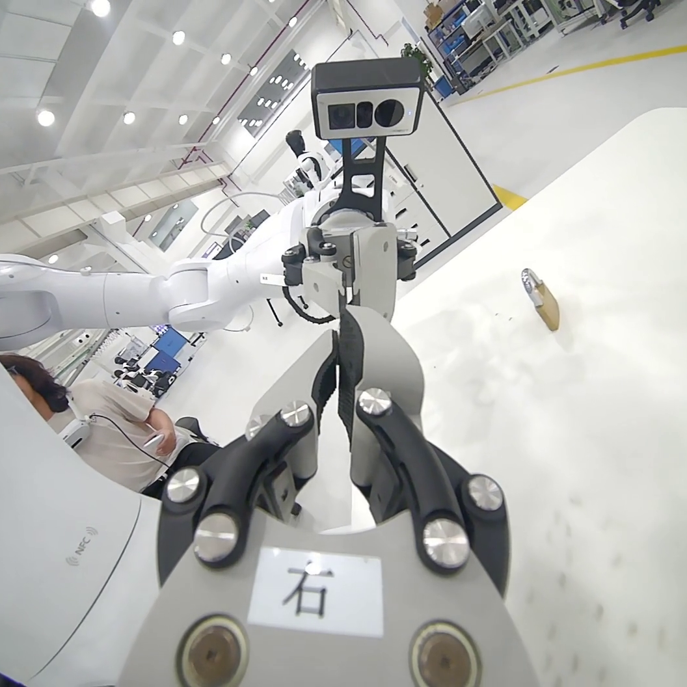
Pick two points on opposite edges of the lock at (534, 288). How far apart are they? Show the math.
Physical span ≈ 6.4 cm
Endpoints: (522, 269), (559, 324)
Span in the image = √((559 − 522)² + (324 − 269)²) = 66 px
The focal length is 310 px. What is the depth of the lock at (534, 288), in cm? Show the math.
Depth = focal length × physical span / span in the image = 310 × 6.4 / 66 = 30.1 cm
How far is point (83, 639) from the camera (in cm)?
26.7
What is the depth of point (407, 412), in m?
0.097
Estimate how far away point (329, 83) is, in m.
0.174
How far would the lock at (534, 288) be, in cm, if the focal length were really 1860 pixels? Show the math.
Depth = focal length × physical span / span in the image = 1860 × 6.4 / 66 = 180.4 cm
